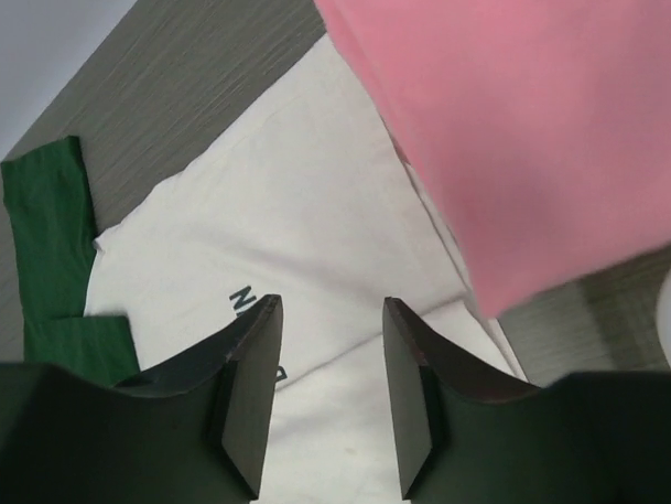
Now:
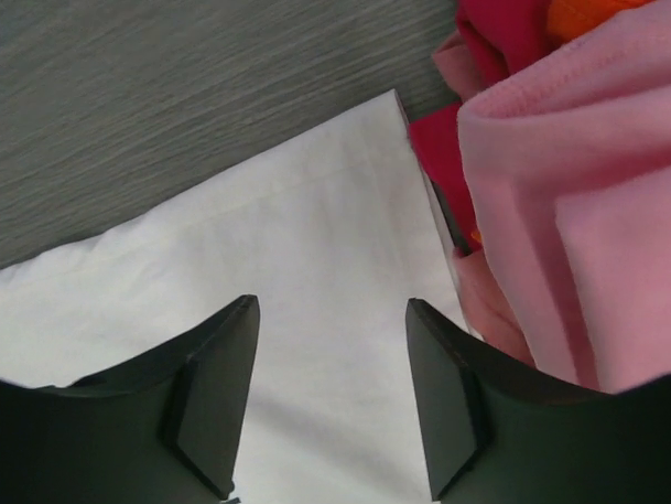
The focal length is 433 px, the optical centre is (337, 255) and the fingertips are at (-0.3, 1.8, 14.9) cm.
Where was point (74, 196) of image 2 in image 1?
[174, 151]
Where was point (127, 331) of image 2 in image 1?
[201, 228]
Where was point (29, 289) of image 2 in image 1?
[147, 216]
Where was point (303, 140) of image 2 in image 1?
[291, 71]
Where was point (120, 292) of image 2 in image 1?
[197, 202]
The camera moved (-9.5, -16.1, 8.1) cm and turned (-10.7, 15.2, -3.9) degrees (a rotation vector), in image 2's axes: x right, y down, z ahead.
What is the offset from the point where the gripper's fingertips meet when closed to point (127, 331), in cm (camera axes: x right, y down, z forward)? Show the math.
Match in image 1: (201, 228)
Lens distortion: small
Without the rotation = (201, 228) rotated by (10.7, -15.2, 3.9) degrees = (57, 120)
Parallax in y = 120 - 331 = -211 px
Pixels from centre = 120 - 255 = -135 px
Depth = (focal length × move down - pixels from centre × move ahead) / parallax = (433 × (-16.1) - (-135) × 8.1) / (-211) = (-6971.3 - (-1093.5)) / (-211) = -5877.8 / (-211) = 27.9 cm
Right of the camera ≈ -13.7 cm
Down from the camera ≈ 4.9 cm
From the fingertips = (right, down, depth) - fingertips = (-13.7, 4.9, 27.9) - (-0.3, 1.8, 14.9) = (-13.4, 3.1, 13.0) cm
Would closing now pinch that exact spot? no
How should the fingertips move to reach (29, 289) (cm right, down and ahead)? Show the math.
Match in image 1: (147, 216)
Lens distortion: small
Without the rotation = (147, 216) rotated by (10.7, -15.2, 3.9) degrees = (-18, 96)
Parallax in y = 96 - 289 = -193 px
Pixels from centre = 96 - 255 = -159 px
Depth = (focal length × move down - pixels from centre × move ahead) / parallax = (433 × (-16.1) - (-159) × 8.1) / (-193) = (-6971.3 - (-1287.9)) / (-193) = -5683.4 / (-193) = 29.4 cm
Right of the camera ≈ -21.2 cm
Down from the camera ≈ 2.4 cm
From the fingertips = (right, down, depth) - fingertips = (-21.2, 2.4, 29.4) - (-0.3, 1.8, 14.9) = (-20.9, 0.6, 14.5) cm
Would closing now pinch that exact spot? no
